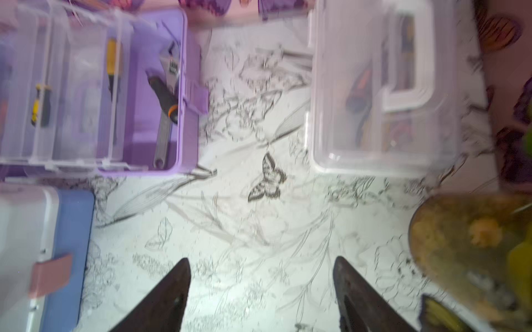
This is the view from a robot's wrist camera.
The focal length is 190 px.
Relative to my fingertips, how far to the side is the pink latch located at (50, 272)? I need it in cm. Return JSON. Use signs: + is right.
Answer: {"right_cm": -34.8}
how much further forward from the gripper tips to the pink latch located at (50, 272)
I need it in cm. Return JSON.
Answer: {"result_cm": 13.3}
